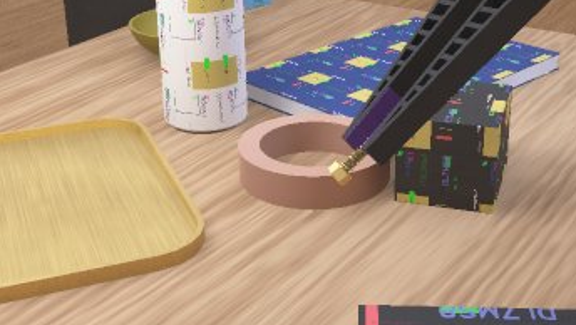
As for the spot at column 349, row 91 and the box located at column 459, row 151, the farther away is the spot at column 349, row 91.
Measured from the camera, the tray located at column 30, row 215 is 24.4in away.
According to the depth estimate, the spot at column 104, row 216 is 24.3in from the camera.
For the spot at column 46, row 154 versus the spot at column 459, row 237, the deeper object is the spot at column 46, row 154.
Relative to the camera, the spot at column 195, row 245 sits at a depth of 22.7in.
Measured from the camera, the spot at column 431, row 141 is 23.9in away.
